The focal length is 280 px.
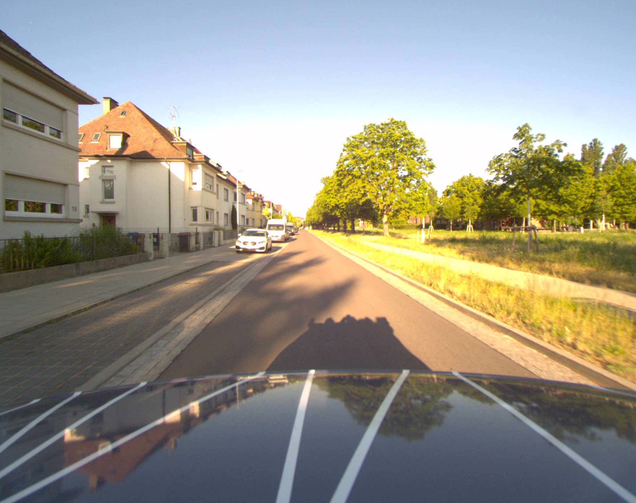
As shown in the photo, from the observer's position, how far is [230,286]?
8115 millimetres

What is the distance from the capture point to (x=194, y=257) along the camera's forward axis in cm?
1467

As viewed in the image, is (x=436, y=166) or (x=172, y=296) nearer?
(x=172, y=296)

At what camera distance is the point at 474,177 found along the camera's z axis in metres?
57.8

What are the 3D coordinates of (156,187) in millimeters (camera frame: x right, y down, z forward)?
(-12879, -5112, 21641)

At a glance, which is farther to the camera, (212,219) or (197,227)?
(212,219)

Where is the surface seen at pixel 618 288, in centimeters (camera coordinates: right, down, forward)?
(659, 79, 636)

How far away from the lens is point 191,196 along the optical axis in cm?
2292

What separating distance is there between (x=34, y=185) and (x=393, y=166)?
2660cm

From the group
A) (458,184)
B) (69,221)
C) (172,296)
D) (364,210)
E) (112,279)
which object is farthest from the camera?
(458,184)

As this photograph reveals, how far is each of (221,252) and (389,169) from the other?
18009 mm

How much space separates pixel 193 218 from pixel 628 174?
55.1 meters

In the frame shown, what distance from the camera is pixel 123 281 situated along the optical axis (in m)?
8.16

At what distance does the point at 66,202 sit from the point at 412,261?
1446 cm

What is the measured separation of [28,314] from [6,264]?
2.52 m

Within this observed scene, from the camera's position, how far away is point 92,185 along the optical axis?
20.7 m

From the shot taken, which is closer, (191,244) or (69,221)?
(69,221)

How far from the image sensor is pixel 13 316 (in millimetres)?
5030

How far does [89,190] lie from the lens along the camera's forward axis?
2072cm

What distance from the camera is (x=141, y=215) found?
71.5 feet

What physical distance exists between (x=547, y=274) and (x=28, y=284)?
13621 millimetres

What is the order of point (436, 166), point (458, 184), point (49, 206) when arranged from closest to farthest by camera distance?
1. point (49, 206)
2. point (436, 166)
3. point (458, 184)

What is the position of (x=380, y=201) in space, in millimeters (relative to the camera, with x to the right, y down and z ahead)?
(6028, -4899, 26904)
